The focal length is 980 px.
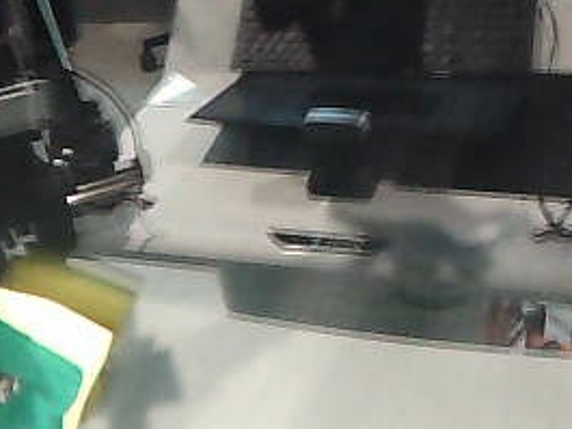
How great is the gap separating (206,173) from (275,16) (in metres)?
0.357

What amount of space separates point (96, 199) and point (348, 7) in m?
0.523

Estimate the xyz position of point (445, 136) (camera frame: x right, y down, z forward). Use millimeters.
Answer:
(198, -97, 1234)

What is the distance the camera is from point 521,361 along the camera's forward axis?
3.318 ft

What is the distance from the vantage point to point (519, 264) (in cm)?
110.4

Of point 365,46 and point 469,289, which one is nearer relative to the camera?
point 469,289

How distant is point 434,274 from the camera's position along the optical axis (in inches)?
43.25

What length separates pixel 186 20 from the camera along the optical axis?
1582 mm

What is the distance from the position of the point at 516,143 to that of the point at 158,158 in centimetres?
47.7

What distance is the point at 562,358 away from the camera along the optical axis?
101.0cm

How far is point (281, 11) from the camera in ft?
5.049

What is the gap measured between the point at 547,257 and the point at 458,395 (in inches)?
8.67

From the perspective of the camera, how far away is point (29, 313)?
1.659 feet

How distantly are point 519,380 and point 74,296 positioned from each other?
1.943 feet

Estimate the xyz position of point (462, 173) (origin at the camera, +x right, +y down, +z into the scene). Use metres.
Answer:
(0.219, -0.051, 1.235)

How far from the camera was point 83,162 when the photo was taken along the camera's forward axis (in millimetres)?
1214

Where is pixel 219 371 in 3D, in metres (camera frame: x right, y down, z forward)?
(-0.071, 0.166, 1.031)

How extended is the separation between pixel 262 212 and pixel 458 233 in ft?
0.792

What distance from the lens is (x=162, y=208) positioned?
1.256 metres
